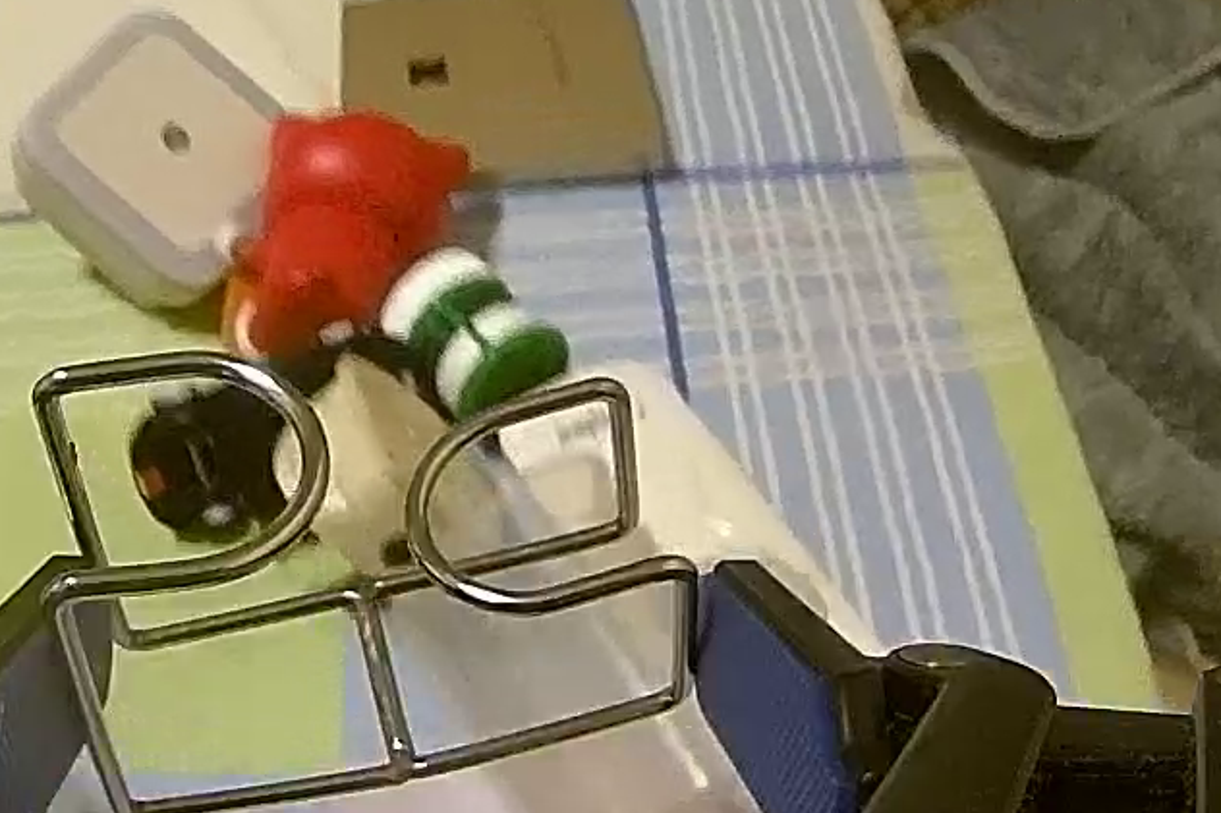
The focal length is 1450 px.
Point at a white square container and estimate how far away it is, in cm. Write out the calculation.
Pixel: (147, 151)
Endpoints: (83, 258), (241, 65)
Size in the image = √((241 − 83)² + (258 − 65)²) = 249 px
Physical size ≈ 6.7 cm
Distance from the camera = focal length × physical size / size in the image = 1450 × 6.7 / 249 = 39.0 cm
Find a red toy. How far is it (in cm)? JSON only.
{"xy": [340, 209], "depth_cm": 34.7}
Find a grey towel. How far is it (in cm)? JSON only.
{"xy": [1162, 219], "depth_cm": 66.8}
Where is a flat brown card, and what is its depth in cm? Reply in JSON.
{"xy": [505, 84], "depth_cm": 41.1}
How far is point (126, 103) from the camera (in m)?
0.364
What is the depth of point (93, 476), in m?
0.334
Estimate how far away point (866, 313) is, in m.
0.347
